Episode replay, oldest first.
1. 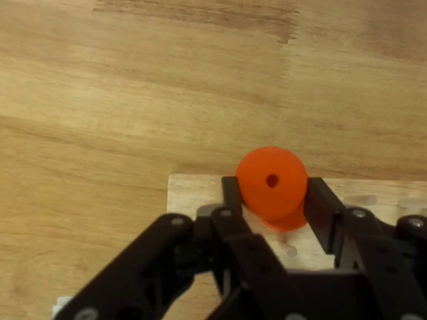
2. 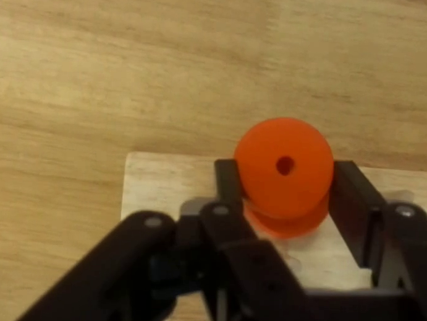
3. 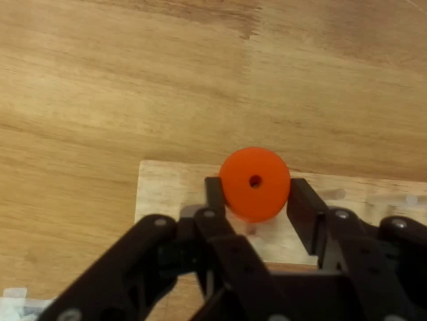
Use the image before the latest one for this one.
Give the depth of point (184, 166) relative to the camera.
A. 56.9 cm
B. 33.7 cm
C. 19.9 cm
C
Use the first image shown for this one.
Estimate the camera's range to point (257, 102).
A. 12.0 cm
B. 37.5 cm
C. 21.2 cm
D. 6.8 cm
C
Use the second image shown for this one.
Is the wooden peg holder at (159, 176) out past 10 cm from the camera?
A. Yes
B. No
A
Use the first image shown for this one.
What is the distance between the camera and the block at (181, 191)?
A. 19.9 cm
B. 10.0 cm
A
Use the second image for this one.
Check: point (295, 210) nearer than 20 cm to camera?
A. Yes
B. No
A
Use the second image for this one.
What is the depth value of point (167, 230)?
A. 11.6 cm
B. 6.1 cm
A
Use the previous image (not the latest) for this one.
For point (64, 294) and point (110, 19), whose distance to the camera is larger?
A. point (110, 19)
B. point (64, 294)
A
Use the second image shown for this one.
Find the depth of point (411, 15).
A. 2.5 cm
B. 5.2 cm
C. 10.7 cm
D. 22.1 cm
D
